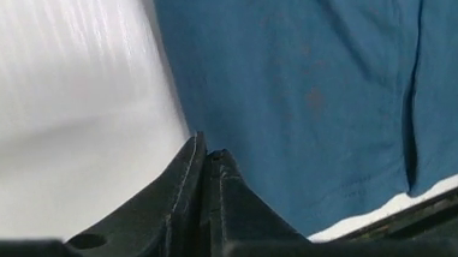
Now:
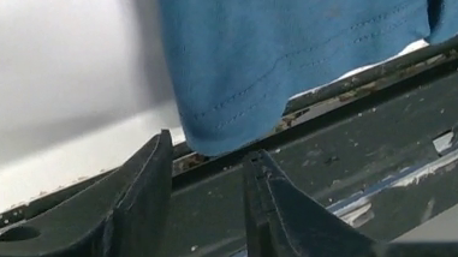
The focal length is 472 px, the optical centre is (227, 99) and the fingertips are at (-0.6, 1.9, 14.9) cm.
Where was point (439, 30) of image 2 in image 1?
[417, 186]
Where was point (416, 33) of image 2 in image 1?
[396, 189]
